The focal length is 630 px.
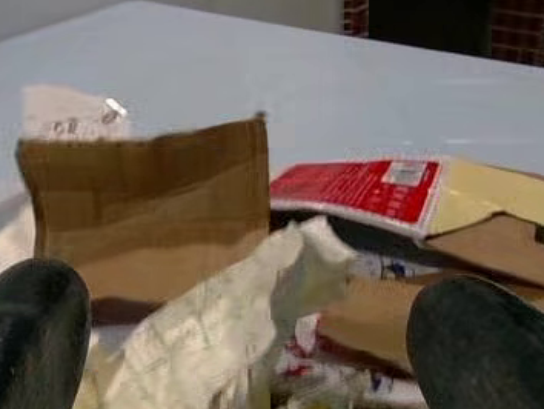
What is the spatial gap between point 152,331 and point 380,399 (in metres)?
0.07

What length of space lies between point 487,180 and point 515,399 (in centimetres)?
25.3

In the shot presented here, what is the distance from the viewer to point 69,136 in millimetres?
328

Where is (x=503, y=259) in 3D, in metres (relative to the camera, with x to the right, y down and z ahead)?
(0.093, 0.023, 0.264)

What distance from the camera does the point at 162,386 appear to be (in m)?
0.19

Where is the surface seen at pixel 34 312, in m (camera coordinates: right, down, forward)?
(-0.030, 0.014, 0.077)

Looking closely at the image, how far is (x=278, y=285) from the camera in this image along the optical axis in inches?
5.96

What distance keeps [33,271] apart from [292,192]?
0.684 ft

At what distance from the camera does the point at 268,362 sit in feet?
0.49

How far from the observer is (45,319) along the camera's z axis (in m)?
0.08

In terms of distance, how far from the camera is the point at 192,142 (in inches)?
10.65

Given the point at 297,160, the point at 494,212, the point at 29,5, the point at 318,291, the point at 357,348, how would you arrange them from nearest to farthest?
the point at 318,291
the point at 357,348
the point at 494,212
the point at 297,160
the point at 29,5

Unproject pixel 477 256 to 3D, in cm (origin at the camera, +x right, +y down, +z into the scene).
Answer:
(8.2, 2.1, 26.3)

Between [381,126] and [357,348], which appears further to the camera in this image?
[381,126]

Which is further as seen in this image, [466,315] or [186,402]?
[186,402]

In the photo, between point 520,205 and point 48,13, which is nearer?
point 520,205

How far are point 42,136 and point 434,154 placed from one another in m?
0.23

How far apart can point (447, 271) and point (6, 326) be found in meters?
0.23

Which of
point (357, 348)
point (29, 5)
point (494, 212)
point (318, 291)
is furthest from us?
point (29, 5)

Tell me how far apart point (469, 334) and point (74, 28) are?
2.709ft

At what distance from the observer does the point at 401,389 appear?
193mm

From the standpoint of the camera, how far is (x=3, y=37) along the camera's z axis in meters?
0.82

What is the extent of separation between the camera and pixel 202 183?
0.28 metres
